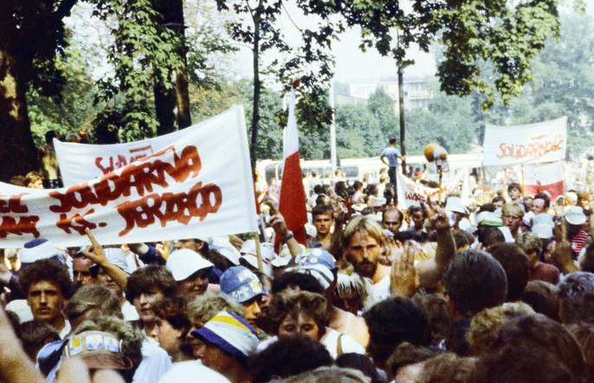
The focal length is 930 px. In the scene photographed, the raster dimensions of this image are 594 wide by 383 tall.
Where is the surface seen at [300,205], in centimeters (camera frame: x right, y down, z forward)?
(3, 12, 796)

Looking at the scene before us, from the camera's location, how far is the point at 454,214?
44.3 ft

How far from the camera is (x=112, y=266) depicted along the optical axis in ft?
22.2

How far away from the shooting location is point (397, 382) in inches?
141

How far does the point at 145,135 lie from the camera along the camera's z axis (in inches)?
653

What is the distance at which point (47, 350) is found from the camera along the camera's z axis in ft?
15.6

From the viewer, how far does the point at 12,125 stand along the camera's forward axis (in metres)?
13.7

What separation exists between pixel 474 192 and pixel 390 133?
43.3 metres

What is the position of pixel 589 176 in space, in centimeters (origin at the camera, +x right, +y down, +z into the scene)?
(869, -45, 2728)

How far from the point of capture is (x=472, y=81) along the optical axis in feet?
57.7

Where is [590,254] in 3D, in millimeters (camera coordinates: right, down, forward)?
(2276, 487, 7131)

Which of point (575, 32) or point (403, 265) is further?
point (575, 32)

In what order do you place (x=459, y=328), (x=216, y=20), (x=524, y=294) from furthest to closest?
1. (x=216, y=20)
2. (x=524, y=294)
3. (x=459, y=328)

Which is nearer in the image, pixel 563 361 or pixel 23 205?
pixel 563 361

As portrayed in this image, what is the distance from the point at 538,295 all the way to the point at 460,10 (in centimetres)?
1179

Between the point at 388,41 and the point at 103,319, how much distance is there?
42.7 feet

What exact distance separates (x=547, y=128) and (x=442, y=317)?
15.5 metres

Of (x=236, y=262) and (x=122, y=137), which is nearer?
(x=236, y=262)

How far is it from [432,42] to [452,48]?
59 cm

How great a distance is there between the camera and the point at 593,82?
62.7 metres

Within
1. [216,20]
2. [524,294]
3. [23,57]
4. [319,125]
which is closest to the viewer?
[524,294]

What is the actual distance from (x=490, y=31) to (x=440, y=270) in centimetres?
1096

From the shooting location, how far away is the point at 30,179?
10.1 meters
